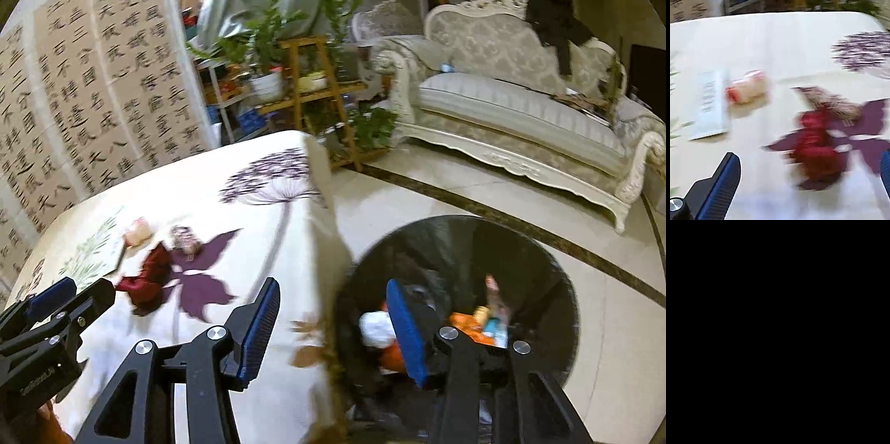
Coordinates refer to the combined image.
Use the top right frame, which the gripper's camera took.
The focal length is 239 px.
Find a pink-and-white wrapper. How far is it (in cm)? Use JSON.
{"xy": [746, 88], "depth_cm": 22.4}
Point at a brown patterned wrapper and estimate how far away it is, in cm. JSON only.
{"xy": [838, 104], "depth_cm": 22.4}
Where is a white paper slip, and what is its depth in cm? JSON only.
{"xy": [708, 106], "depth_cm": 21.7}
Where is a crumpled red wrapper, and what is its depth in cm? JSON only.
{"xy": [817, 149], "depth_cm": 16.2}
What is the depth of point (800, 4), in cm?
120.2
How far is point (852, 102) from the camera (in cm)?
24.3
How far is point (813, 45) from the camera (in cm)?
32.5
